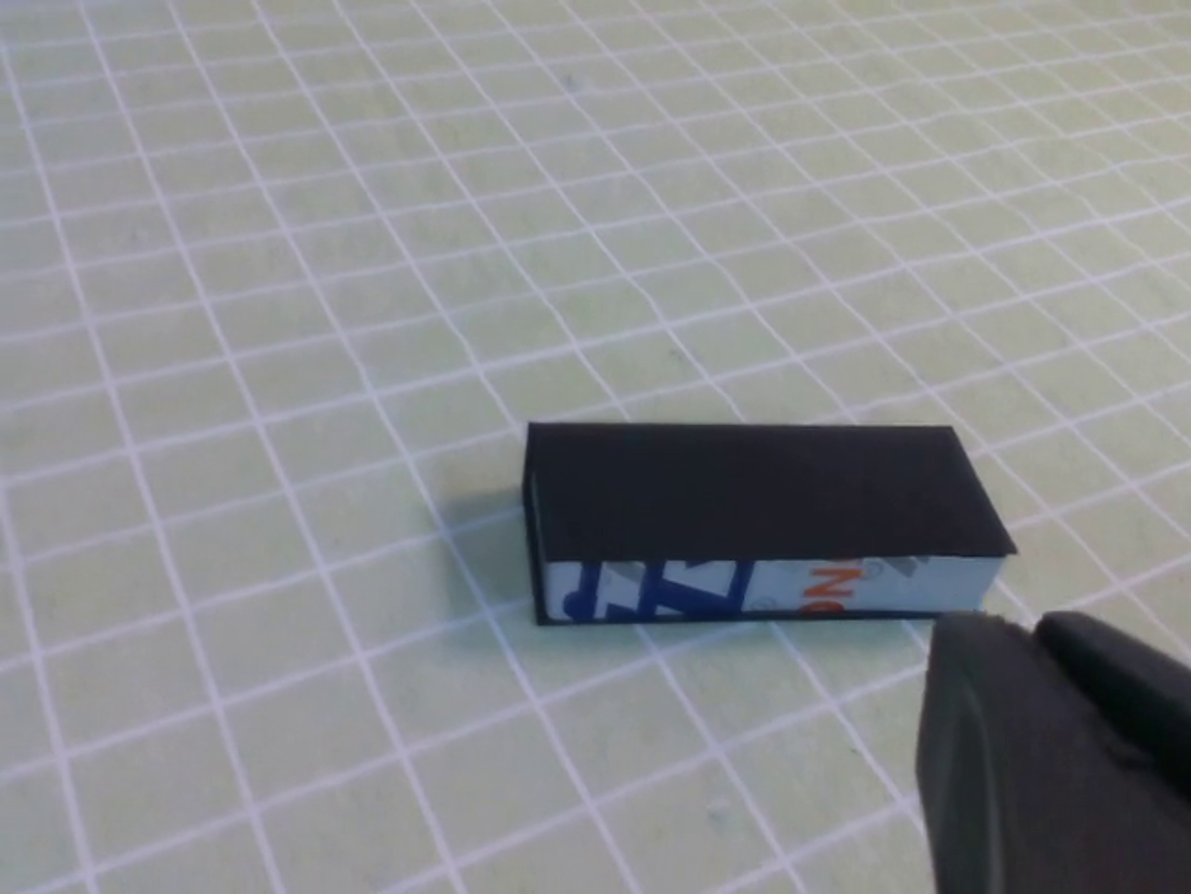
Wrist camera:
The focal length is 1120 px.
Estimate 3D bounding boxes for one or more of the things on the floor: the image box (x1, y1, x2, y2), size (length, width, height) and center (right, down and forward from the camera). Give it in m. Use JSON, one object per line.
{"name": "black rectangular box", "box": [523, 423, 1016, 624], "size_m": [0.166, 0.063, 0.041], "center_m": [0.058, 0.029, 0.412]}

